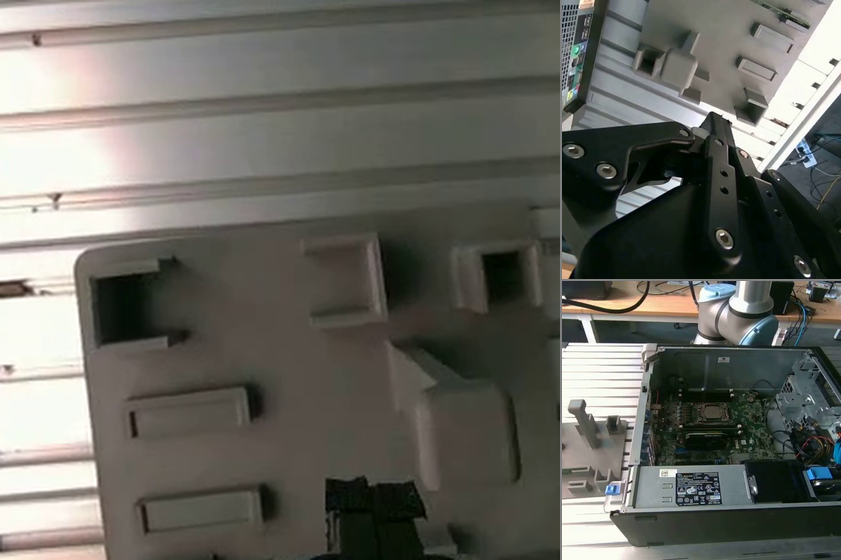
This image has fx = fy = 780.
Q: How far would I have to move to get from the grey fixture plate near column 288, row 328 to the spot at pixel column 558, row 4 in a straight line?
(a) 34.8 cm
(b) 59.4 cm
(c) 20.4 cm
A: (c) 20.4 cm
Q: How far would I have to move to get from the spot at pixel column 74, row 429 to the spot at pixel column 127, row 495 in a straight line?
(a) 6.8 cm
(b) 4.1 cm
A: (b) 4.1 cm
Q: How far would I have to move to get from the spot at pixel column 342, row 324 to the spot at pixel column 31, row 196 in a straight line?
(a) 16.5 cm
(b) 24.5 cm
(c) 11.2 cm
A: (a) 16.5 cm
